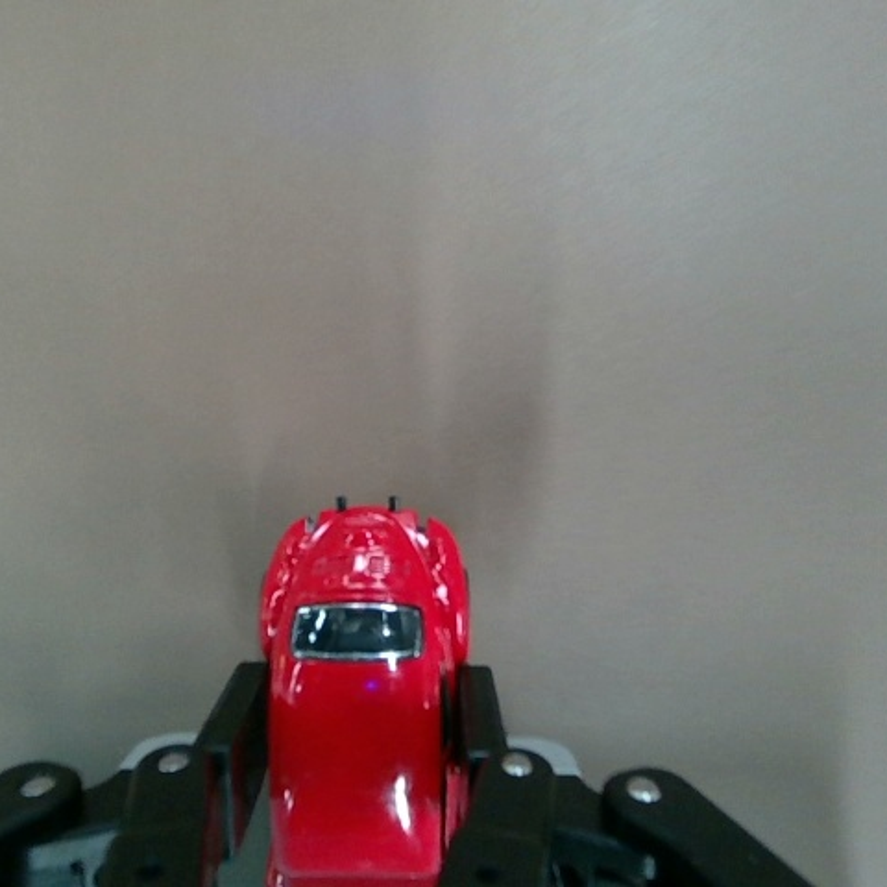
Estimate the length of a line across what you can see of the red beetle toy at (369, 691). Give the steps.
Physical size: about 3.9 cm
Edges: (268, 694), (460, 690)
Apparent size = sqrt((460 - 268)^2 + (694 - 690)^2) = 192 px
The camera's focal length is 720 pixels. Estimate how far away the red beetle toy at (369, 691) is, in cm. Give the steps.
Depth = focal length * physical size / apparent size = 720 * 3.9 / 192 = 14.6 cm
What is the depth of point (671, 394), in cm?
17.5
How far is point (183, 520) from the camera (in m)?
0.180
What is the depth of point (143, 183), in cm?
17.2
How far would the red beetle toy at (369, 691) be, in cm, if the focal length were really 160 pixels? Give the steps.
Depth = focal length * physical size / apparent size = 160 * 3.9 / 192 = 3.2 cm
